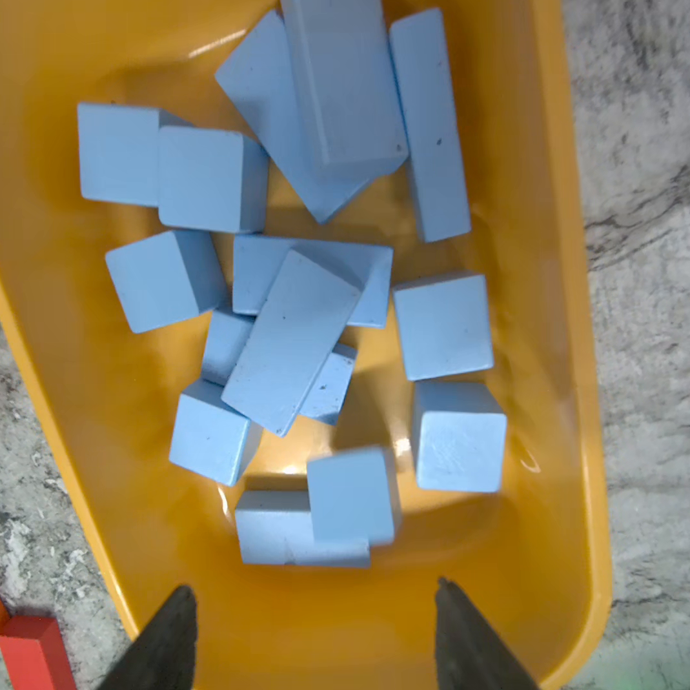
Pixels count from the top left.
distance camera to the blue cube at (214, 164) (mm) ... 144
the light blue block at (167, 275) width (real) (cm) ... 3.9
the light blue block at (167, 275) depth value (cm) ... 15.8
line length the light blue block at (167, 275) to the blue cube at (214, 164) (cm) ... 4.0
